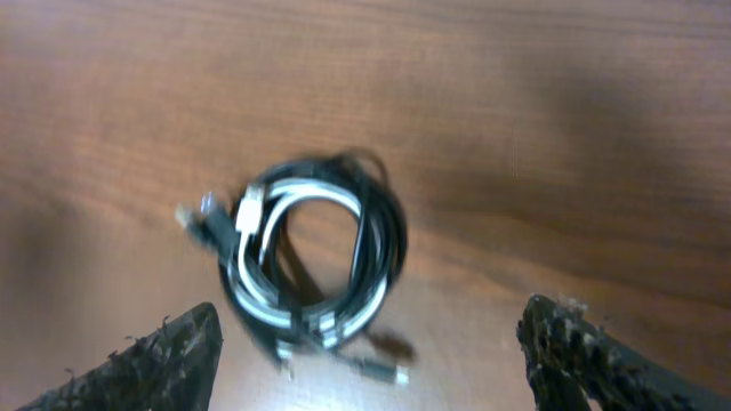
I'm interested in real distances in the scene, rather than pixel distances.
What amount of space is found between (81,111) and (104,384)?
35.8 cm

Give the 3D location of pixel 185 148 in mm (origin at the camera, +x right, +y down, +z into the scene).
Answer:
(-142, -44, 297)

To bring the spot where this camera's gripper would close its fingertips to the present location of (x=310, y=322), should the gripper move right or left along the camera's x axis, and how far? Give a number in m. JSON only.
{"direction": "left", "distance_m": 0.030}

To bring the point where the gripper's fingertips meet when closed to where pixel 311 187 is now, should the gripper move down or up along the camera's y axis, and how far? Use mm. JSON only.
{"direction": "up", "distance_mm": 45}

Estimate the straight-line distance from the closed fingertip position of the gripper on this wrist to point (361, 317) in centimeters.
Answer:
13.1

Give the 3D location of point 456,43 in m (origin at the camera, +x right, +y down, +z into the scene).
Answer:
(0.071, -0.120, 0.277)

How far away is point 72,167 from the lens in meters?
0.313

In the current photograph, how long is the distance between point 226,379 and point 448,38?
28.9cm

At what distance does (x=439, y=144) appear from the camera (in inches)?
10.17

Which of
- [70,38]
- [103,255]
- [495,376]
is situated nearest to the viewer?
[495,376]

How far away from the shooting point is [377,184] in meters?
0.259

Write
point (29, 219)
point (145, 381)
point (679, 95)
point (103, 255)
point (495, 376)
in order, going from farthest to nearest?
point (29, 219) → point (103, 255) → point (679, 95) → point (495, 376) → point (145, 381)

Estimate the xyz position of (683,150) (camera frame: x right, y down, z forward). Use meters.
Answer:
(0.200, -0.034, 0.229)

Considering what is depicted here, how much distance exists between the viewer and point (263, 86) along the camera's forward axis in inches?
11.78

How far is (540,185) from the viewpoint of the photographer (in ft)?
0.782

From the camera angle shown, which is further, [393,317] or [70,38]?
[70,38]

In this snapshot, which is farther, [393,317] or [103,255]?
[103,255]

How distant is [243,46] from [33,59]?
0.224 m

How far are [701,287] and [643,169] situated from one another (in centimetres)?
7.4

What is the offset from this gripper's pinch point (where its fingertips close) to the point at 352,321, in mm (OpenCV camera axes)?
(-6, 35, 125)

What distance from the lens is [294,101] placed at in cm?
29.0

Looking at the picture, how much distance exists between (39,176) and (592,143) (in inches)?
17.16

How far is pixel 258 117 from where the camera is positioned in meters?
0.292

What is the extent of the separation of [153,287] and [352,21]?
256 mm

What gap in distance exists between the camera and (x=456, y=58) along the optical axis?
274 mm

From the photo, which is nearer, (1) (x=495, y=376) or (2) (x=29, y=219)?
(1) (x=495, y=376)

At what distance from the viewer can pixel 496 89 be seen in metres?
0.262
